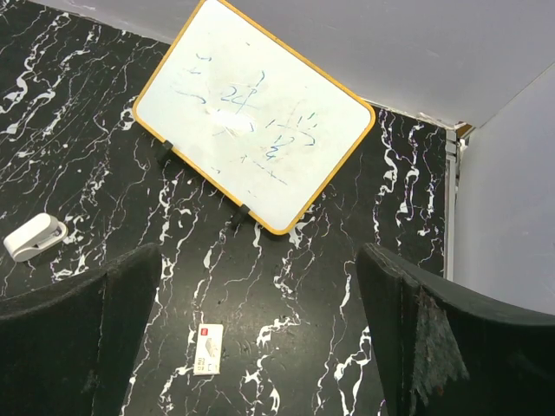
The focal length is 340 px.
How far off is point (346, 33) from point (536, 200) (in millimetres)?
370

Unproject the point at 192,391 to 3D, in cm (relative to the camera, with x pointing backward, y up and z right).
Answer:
(-39.9, -21.2, -10.1)

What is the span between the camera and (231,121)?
47.6 centimetres

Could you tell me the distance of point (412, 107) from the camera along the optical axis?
0.638 meters

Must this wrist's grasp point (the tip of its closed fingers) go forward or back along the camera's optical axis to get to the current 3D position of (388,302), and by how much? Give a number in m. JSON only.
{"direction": "back", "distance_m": 0.037}

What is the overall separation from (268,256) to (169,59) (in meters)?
0.316

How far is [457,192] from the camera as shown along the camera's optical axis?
60.7cm

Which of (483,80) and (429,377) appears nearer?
(429,377)

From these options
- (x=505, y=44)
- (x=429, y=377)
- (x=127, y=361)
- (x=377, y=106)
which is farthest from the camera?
(x=377, y=106)

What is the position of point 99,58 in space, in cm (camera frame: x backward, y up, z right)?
(-57.3, 25.9, -30.3)

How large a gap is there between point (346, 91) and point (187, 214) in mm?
274

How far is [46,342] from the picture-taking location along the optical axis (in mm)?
71

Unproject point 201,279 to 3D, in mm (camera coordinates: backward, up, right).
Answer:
(-453, -91, -102)

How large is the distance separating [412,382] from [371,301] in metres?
0.037

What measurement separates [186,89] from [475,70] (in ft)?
1.495

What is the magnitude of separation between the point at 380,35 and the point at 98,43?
476 millimetres

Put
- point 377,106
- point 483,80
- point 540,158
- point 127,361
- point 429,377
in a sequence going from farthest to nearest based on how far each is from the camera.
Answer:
point 377,106, point 483,80, point 540,158, point 127,361, point 429,377

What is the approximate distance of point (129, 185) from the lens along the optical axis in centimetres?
49.0

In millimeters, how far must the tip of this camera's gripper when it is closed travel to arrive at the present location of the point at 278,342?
326

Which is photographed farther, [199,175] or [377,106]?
[377,106]

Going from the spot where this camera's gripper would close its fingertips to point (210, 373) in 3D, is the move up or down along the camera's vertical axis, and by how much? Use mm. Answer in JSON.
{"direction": "down", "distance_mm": 176}

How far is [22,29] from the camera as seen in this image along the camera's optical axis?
571mm

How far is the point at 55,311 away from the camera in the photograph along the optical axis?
7.5 centimetres

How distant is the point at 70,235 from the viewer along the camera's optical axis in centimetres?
44.8

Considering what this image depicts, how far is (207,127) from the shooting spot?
1.585 feet

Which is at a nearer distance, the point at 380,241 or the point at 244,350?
the point at 244,350

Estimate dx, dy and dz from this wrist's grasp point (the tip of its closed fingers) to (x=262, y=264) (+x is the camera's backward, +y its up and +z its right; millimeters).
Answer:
(-326, -58, -14)
